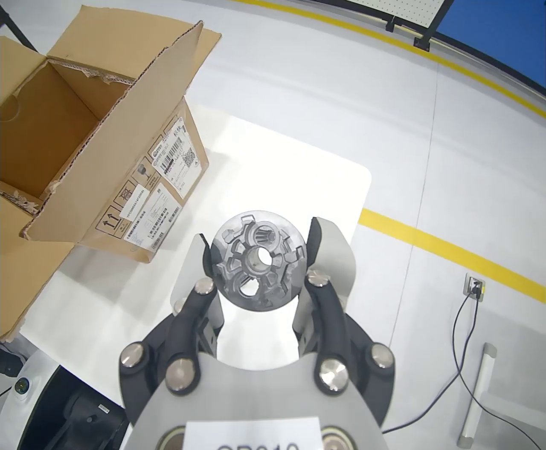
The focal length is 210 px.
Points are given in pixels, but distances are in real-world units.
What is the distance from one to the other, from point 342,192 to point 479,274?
112.2 cm

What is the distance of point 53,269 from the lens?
0.206 metres

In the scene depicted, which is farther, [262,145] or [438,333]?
[438,333]

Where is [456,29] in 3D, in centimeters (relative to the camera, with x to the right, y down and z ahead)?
(144.3, -154.8, 131.8)

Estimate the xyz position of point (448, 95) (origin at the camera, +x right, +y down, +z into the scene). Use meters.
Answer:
(1.342, -1.010, 1.385)

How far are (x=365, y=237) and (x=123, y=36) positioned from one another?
42.65 inches

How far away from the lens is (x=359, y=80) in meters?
1.395

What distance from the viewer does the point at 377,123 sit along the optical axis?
4.208 ft

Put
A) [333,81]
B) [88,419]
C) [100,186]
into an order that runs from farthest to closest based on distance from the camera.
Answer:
[333,81], [88,419], [100,186]

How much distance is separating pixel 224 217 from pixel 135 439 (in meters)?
0.370

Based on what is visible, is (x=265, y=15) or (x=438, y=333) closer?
(x=438, y=333)

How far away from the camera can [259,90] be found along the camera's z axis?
1.340 m

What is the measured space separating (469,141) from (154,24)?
72.29 inches

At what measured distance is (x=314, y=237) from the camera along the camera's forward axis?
10.6 centimetres

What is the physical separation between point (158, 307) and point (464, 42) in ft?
8.459

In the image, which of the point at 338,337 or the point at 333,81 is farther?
the point at 333,81

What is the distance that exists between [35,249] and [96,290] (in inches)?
7.46

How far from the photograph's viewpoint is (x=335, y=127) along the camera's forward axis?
126.4 centimetres

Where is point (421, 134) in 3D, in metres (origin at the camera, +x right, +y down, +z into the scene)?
(0.999, -0.626, 1.267)

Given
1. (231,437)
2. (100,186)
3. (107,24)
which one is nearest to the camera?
(231,437)

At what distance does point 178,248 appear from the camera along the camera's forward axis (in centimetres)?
38.9

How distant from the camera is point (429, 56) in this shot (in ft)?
4.955

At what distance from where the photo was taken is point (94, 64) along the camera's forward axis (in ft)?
0.968
